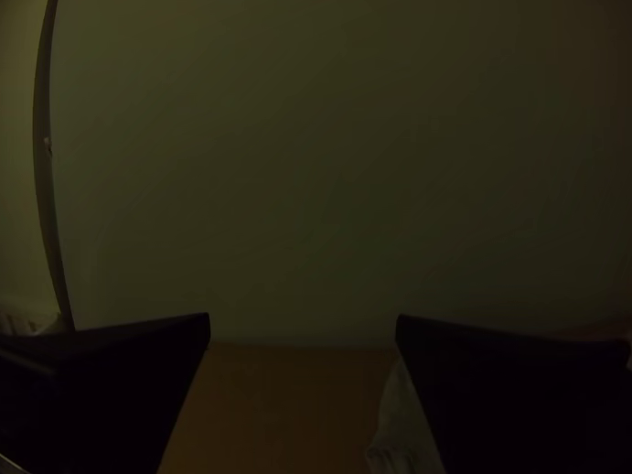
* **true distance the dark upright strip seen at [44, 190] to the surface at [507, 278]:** 103.1 cm
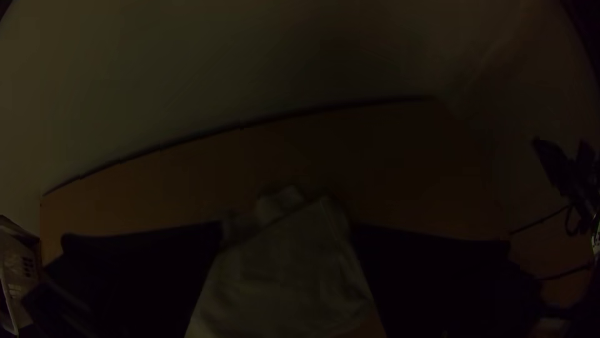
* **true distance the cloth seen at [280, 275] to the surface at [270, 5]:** 35.0 cm
